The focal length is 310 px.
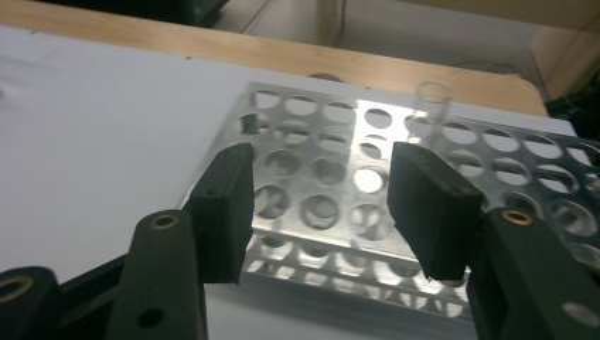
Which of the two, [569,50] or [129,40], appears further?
[569,50]

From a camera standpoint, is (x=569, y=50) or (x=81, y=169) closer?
(x=81, y=169)

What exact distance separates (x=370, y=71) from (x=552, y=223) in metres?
0.278

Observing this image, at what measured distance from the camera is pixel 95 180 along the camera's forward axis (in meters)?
0.235

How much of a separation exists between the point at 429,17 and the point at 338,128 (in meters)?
2.172

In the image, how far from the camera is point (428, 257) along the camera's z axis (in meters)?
0.081

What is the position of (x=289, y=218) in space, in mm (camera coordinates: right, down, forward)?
(-5, 22, 138)

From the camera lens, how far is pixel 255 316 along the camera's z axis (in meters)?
0.180

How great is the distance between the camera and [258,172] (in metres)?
0.153

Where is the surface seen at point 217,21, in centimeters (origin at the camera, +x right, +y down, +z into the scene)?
(-48.0, -86.1, 178.5)

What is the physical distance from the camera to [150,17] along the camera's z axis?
135.6 centimetres

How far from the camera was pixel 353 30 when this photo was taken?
1797mm

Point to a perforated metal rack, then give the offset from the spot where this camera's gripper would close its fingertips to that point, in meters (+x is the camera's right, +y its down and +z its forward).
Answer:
(494,142), offset (0.104, -0.023, 0.065)

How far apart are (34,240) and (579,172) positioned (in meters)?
0.331

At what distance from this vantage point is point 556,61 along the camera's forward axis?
1.434 meters

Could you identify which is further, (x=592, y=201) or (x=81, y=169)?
(x=81, y=169)

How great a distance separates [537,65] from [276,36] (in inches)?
55.90

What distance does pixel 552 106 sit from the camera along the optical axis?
44.28 inches
